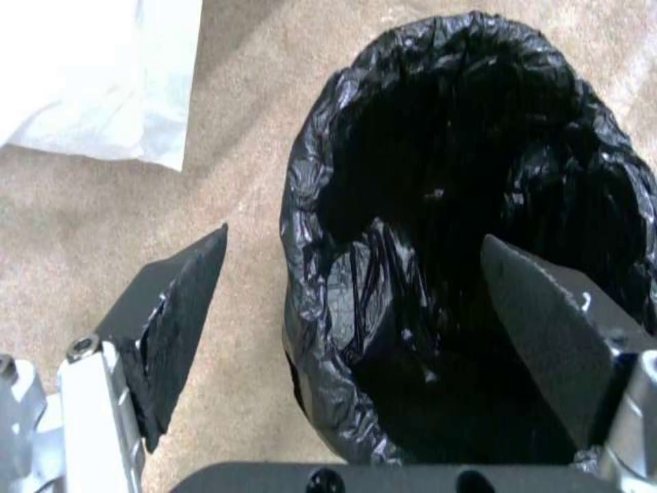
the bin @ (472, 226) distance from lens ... 385 mm.
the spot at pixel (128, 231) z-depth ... 459 mm.
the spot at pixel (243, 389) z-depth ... 438 mm.
